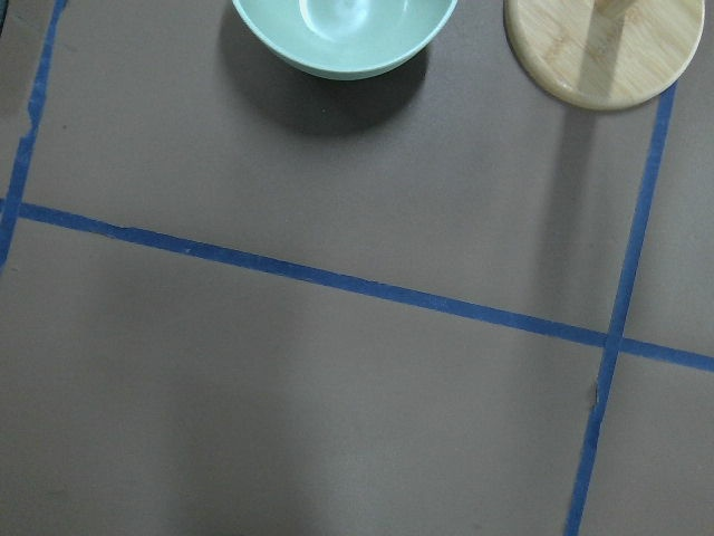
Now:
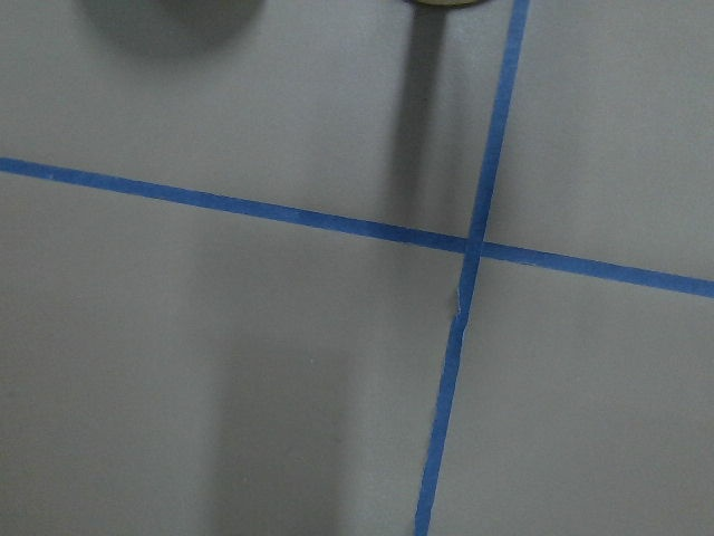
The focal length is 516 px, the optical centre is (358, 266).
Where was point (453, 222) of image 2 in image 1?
[595, 318]
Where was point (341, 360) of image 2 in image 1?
[486, 448]
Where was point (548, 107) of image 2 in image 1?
[683, 214]
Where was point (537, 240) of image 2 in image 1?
[669, 337]
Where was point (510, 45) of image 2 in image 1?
[652, 154]
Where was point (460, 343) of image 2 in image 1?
[597, 432]
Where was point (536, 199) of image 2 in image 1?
[669, 299]
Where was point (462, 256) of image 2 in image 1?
[602, 350]
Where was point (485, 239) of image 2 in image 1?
[624, 335]
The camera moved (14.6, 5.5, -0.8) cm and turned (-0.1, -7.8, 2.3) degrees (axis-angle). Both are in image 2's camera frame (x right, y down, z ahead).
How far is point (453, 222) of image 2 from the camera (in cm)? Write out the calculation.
In image 1: (595, 318)
Lens distortion: small
With the camera's turn undone = (595, 318) rotated by (0.1, 7.8, -2.3) degrees = (688, 309)
Disparity in x = 688 - 453 = 235 px
Pixels from centre = 688 - 358 = 330 px
Depth = (focal length × move right - pixels from centre × move ahead) / disparity = (516 × 14.6 - 330 × (-0.8)) / 235 = (7533.6 - (-264)) / 235 = 7797.6 / 235 = 33.2 cm
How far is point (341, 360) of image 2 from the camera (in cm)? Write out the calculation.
In image 1: (486, 448)
Lens distortion: small
With the camera's turn undone = (486, 448) rotated by (0.1, 7.8, -2.3) degrees = (571, 448)
Disparity in x = 571 - 341 = 230 px
Pixels from centre = 571 - 358 = 213 px
Depth = (focal length × move right - pixels from centre × move ahead) / disparity = (516 × 14.6 - 213 × (-0.8)) / 230 = (7533.6 - (-170.4)) / 230 = 7704 / 230 = 33.5 cm
